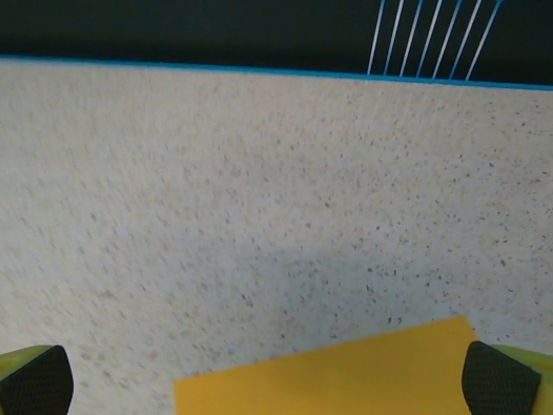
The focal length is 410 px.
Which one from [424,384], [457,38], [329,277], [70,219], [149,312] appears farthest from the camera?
[457,38]

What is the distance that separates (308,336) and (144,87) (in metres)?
0.321

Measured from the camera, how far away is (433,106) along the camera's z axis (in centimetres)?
42.7

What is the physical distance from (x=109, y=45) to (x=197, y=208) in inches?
10.89

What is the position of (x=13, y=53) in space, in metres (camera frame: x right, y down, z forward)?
(-0.329, -0.193, 0.501)

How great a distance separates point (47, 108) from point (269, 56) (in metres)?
0.247

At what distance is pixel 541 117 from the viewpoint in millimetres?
417

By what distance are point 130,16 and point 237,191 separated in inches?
10.19

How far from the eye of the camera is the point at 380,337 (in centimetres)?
26.9

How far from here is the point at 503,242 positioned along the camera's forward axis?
12.59 inches

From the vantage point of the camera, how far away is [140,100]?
42.9 cm

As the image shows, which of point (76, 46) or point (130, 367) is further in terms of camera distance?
point (76, 46)

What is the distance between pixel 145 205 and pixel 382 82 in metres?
0.284

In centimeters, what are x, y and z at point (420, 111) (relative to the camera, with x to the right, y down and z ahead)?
(14.4, -9.6, 42.0)

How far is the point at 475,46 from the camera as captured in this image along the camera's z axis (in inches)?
17.44

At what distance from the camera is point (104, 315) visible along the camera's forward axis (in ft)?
0.903

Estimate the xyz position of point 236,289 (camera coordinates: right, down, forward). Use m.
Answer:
(-0.029, 0.058, 0.290)

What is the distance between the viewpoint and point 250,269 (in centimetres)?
30.1

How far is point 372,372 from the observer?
10.03 inches

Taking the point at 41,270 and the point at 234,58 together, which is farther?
the point at 234,58

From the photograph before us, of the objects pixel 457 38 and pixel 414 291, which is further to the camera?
pixel 457 38

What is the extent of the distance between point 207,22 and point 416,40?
227 mm

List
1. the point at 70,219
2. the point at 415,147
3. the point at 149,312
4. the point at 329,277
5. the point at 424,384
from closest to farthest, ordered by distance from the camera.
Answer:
the point at 424,384
the point at 149,312
the point at 329,277
the point at 70,219
the point at 415,147
